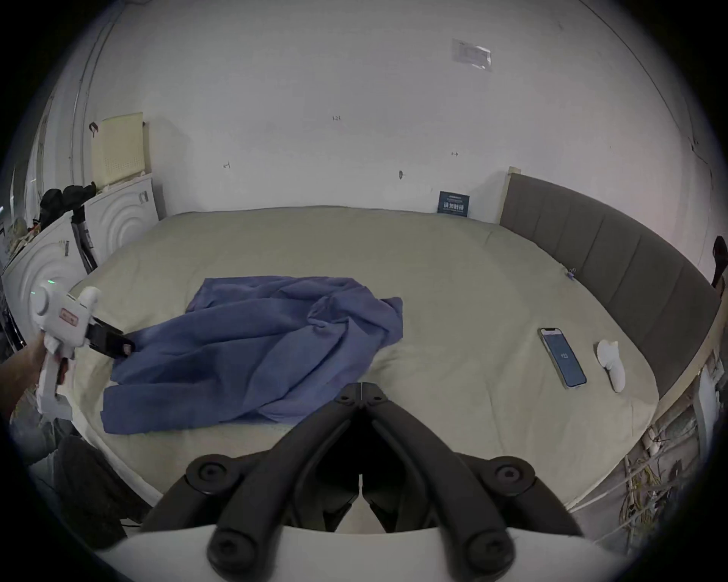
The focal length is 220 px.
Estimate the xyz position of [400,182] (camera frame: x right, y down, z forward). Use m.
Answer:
(0.191, -0.563, 1.017)

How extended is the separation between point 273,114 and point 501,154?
4.040 ft

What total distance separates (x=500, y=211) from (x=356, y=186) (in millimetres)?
844

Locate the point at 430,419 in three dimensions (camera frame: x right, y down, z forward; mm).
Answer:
(80, 155, 223)

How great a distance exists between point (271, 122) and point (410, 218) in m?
0.878

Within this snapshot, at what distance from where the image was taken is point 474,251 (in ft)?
2.030

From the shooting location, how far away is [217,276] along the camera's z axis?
434 mm

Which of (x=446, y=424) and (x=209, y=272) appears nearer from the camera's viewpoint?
(x=446, y=424)

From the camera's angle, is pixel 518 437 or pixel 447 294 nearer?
pixel 518 437

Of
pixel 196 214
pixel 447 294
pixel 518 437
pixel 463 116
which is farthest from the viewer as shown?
pixel 196 214

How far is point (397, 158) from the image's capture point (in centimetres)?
94.8

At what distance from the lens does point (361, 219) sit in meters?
0.831

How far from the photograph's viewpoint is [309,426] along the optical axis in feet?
0.230

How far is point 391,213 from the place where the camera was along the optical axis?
946 millimetres

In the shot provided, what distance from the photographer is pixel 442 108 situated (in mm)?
773

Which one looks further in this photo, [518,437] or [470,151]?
[470,151]

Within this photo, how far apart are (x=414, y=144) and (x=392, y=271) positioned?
0.827 m

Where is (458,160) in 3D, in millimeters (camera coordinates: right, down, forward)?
(496, -688, 926)

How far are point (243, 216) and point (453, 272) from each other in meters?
0.927

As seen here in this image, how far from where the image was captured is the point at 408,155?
0.934m

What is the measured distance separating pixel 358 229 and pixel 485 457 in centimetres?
70.7

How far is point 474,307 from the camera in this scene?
1.298 feet

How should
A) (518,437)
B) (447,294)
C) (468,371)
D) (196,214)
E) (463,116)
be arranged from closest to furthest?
(518,437) < (468,371) < (447,294) < (463,116) < (196,214)
